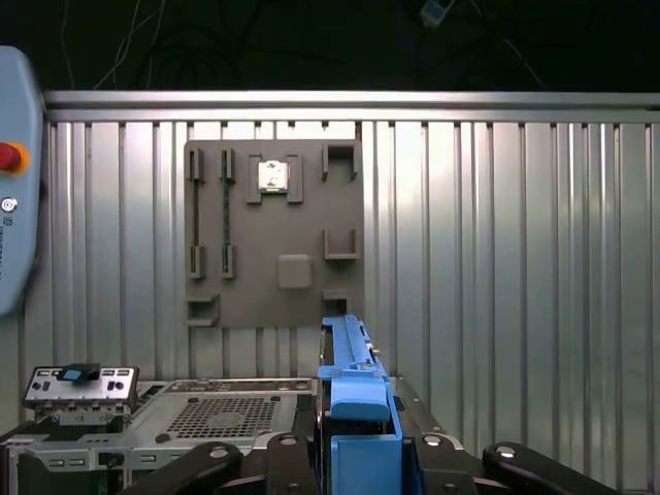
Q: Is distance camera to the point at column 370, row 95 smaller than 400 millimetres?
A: No.
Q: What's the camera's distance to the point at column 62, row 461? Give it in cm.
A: Its depth is about 30.3 centimetres.
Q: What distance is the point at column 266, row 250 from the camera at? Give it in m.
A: I'd estimate 0.472 metres.
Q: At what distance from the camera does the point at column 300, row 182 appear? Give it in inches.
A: Somewhere near 18.2 inches.
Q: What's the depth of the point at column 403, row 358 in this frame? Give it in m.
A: That's 0.487 metres.
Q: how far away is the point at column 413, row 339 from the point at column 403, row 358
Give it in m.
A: I get 0.025 metres.
